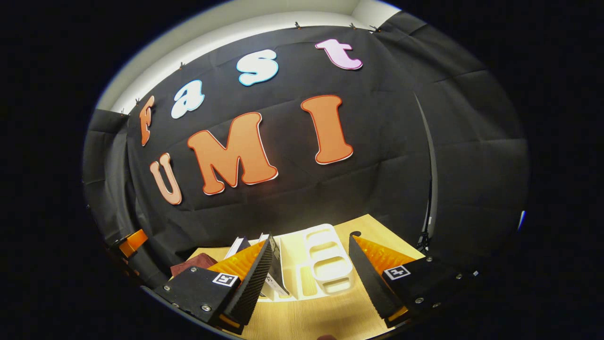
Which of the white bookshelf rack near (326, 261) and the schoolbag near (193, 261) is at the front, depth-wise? white bookshelf rack
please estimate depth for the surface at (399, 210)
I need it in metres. 0.694
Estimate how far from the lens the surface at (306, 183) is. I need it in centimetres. 62.2
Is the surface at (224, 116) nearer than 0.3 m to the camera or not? nope
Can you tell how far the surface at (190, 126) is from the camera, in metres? 0.494
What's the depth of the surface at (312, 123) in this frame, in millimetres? 547
